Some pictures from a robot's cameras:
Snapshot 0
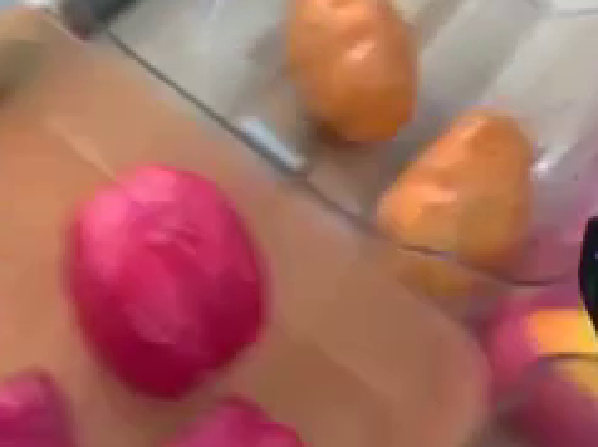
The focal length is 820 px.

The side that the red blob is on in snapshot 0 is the left.
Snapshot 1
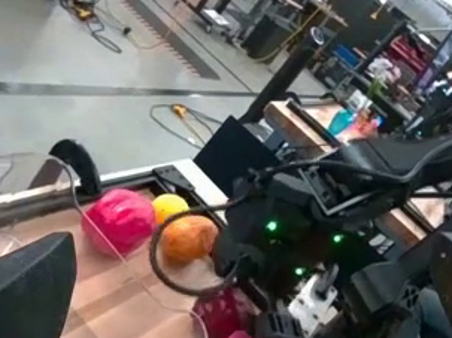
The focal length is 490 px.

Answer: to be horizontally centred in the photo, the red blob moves right.
